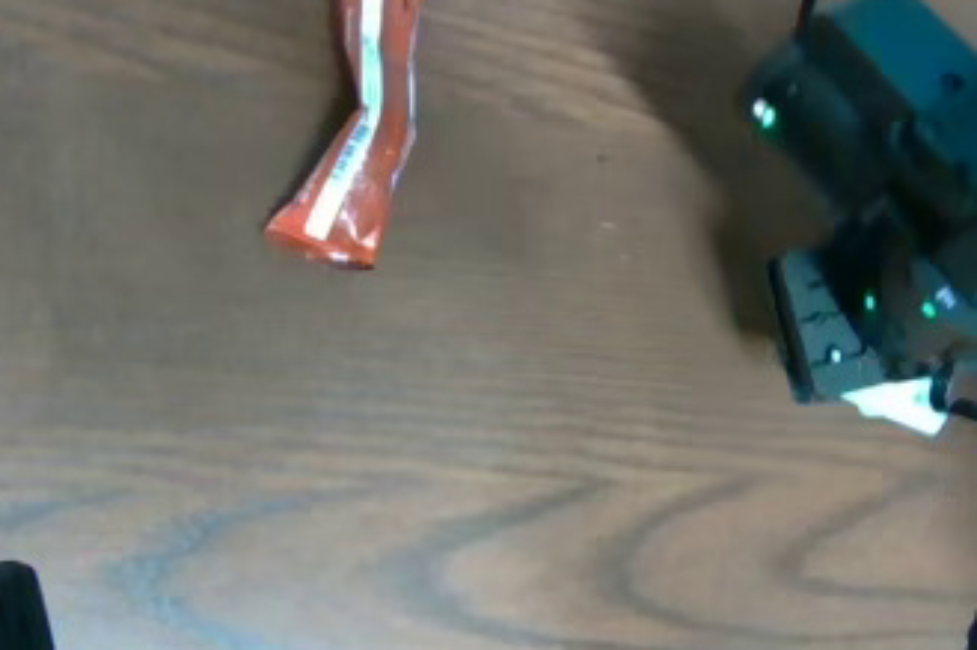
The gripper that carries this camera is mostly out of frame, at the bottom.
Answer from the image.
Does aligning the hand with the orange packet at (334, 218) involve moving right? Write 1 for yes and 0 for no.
0

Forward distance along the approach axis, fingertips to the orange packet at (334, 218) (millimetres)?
Roughly 328 millimetres ahead of the tips.

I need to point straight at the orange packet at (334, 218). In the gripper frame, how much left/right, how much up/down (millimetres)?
You'd move 79 millimetres to the left and 94 millimetres down.

